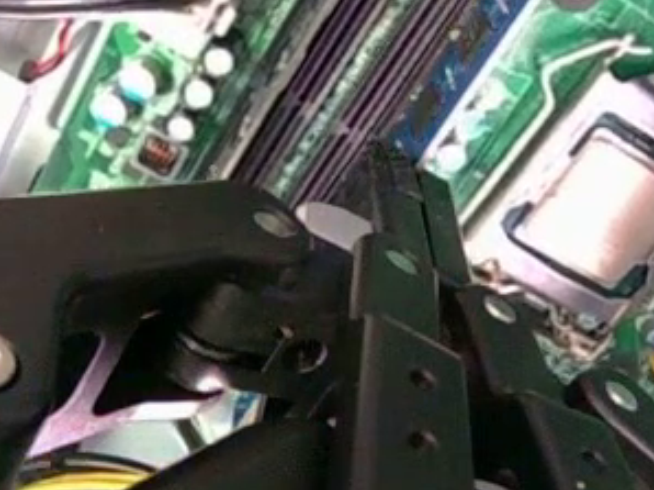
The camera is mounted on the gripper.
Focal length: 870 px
greater camera distance (the point at (244, 376), the point at (387, 440)) = The point at (244, 376)
depth of the point at (172, 288) = 10.4 centimeters
the point at (128, 88) distance to camera = 19.2 centimeters
the point at (36, 187)/the point at (170, 324) farther from lens = The point at (36, 187)
the point at (235, 469) range from camera = 8.1 centimeters
